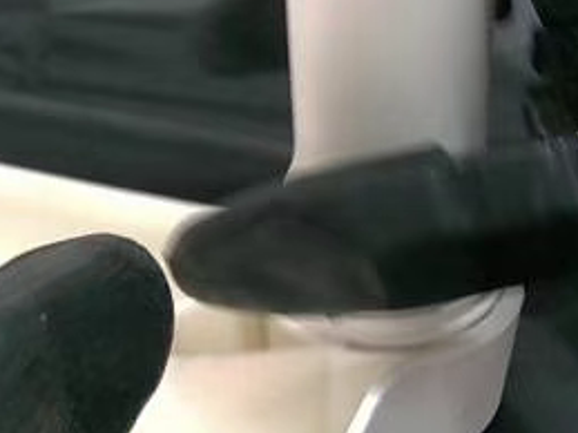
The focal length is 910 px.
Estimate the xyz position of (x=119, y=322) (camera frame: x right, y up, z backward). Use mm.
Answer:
(-16, -10, -88)

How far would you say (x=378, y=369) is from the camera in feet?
0.578

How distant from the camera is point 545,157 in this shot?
0.147m

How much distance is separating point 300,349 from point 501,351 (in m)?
0.043

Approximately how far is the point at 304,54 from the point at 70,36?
19.2cm

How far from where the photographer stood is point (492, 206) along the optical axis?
0.143m

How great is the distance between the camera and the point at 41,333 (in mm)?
76

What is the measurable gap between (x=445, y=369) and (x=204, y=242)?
0.186ft

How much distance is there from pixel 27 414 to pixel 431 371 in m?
0.120

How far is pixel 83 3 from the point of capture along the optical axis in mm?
361

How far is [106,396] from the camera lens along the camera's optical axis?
0.084m

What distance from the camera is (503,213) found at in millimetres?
144

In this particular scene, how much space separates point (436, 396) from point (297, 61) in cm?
7.3

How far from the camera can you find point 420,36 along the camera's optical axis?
161 mm

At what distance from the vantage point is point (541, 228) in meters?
0.145

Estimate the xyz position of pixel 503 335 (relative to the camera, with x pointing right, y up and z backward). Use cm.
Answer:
(4.5, -2.5, -18.7)

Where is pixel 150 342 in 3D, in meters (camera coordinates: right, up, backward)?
(-0.014, -0.013, -0.095)

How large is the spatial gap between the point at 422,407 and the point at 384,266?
0.051 meters
